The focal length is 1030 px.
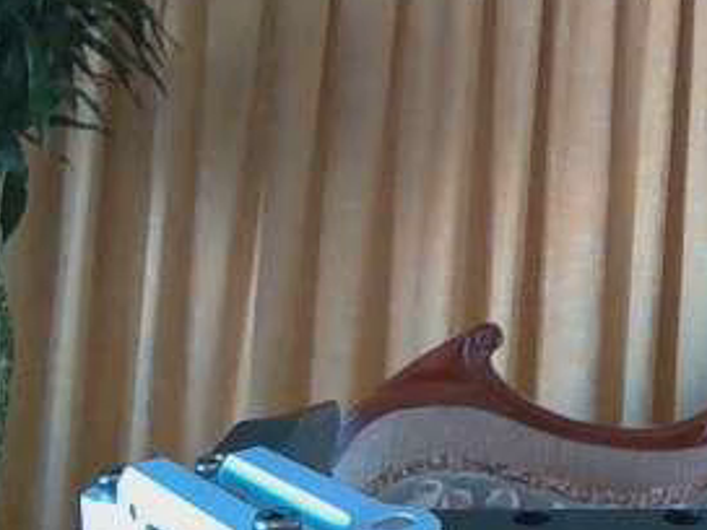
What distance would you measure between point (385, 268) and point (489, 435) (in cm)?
74.9

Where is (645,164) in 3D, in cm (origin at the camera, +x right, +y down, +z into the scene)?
(72.2, -24.6, 245.2)

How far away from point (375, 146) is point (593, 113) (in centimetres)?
55.2

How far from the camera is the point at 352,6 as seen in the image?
257.8cm

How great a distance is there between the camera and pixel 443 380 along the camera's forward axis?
2013 millimetres

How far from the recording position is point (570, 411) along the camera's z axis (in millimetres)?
2456

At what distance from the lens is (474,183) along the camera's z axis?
2.537m

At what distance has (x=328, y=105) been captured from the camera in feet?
8.508

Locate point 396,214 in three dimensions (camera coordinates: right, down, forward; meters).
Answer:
(0.112, -0.128, 2.583)

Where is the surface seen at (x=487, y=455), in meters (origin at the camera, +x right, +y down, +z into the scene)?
(0.248, 0.348, 1.891)

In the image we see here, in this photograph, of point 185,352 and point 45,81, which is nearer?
point 45,81

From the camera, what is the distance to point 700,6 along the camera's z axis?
2427 mm

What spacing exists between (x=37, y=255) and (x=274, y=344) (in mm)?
624

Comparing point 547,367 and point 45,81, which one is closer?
point 45,81

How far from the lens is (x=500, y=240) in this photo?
2530 millimetres

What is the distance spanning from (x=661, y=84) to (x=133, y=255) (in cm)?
137.7

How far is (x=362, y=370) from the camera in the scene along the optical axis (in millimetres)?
2600

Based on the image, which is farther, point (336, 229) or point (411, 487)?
point (336, 229)

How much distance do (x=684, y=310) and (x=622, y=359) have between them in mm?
197

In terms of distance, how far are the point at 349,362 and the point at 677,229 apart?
87.9cm

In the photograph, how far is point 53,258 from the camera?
106.24 inches
